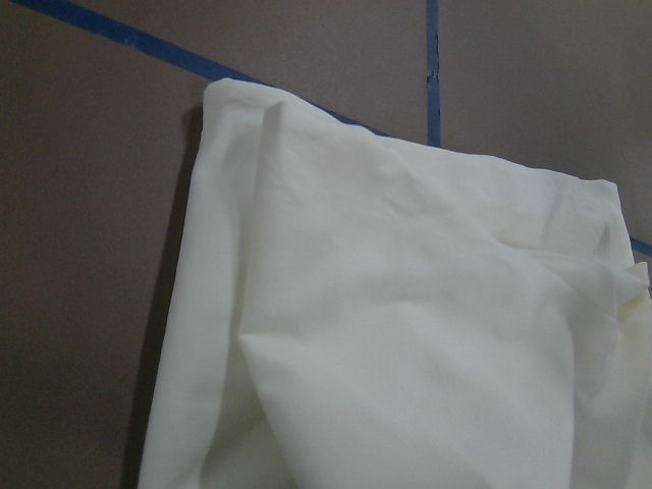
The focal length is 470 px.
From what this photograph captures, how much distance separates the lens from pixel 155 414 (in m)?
0.16

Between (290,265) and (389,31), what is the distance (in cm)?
17.5

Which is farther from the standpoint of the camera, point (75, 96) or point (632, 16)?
point (632, 16)

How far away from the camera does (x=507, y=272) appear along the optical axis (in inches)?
9.88

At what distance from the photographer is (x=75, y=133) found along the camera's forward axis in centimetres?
17.5

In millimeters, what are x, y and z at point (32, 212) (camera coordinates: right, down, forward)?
(-100, -12, 161)

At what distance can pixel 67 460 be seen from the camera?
149 mm

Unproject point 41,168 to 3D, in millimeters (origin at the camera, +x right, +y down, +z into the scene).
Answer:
(-100, -28, 166)

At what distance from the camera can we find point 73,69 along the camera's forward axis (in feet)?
0.59

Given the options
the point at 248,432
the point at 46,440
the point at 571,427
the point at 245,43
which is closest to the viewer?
the point at 46,440

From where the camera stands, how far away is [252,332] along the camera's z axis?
175mm

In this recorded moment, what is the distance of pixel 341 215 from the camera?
20.8 centimetres

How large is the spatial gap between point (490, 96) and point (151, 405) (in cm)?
28.0

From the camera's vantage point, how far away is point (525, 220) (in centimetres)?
28.6

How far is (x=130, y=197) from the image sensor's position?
7.05 inches

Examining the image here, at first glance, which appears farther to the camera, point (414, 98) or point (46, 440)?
point (414, 98)

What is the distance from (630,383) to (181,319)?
27.9 cm

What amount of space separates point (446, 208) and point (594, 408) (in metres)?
0.16

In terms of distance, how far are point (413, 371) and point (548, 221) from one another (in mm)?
152

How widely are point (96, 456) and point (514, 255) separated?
0.22 m

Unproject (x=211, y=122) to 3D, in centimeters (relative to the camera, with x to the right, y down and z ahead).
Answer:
(-4.7, -5.1, 19.4)

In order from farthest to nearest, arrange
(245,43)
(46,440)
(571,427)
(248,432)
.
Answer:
(571,427), (245,43), (248,432), (46,440)

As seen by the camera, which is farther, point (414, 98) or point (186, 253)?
point (414, 98)
